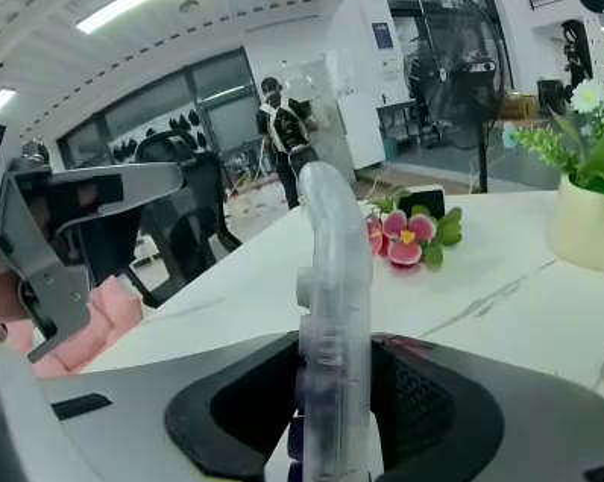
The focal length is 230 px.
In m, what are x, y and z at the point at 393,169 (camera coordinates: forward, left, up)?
(2.755, -1.197, 0.947)

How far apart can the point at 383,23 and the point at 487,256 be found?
14.036 ft

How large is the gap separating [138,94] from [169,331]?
4115 mm

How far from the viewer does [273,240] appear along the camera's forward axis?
1.564ft

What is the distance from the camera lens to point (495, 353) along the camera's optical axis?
13.4 centimetres

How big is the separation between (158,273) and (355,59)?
4198 mm

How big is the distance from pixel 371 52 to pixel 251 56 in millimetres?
1803

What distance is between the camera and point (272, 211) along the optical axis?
318.4cm

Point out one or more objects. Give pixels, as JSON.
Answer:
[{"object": "clear plastic calculator", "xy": [330, 361]}]

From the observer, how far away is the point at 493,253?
0.693ft

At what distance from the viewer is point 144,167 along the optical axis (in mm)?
145

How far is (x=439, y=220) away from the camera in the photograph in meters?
0.257

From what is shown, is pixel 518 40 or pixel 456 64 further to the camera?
pixel 518 40

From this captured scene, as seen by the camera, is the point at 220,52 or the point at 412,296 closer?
the point at 412,296

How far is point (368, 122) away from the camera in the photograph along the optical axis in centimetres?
276.7

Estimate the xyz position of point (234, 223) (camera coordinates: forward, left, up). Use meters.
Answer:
(3.272, 0.971, 0.241)

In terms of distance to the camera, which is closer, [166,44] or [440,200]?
[440,200]

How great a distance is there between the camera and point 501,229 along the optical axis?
0.767 feet
